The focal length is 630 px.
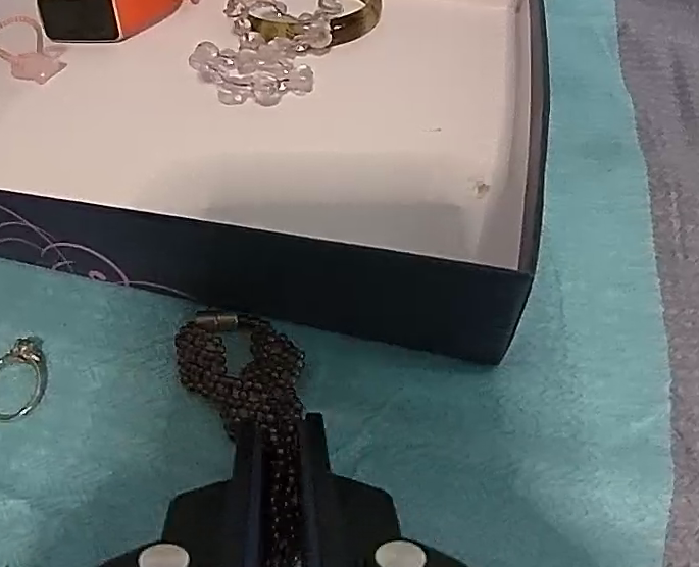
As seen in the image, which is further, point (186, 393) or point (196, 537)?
point (186, 393)

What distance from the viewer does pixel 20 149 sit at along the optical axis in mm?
197

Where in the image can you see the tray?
[516,152]

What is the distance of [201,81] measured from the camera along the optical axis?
0.216 m

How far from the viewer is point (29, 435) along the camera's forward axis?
0.130 meters

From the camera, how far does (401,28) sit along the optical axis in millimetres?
238

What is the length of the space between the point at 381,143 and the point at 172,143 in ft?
0.220

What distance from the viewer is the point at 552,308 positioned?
0.498ft

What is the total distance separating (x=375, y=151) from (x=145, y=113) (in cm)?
8.3

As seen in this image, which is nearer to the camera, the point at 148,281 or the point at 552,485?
the point at 552,485

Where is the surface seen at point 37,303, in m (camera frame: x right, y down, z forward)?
(-0.084, 0.005, 0.154)

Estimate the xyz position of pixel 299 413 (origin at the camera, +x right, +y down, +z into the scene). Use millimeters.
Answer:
(-10, 28, 132)

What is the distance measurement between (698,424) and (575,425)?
0.033 m

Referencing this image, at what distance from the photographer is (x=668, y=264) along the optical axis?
0.161 m

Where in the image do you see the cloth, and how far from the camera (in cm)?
(476, 499), 12.2 cm

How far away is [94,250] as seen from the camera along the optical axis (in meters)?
0.146

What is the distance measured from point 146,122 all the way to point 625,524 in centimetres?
18.7

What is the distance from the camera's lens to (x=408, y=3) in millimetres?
250

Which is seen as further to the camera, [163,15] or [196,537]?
[163,15]
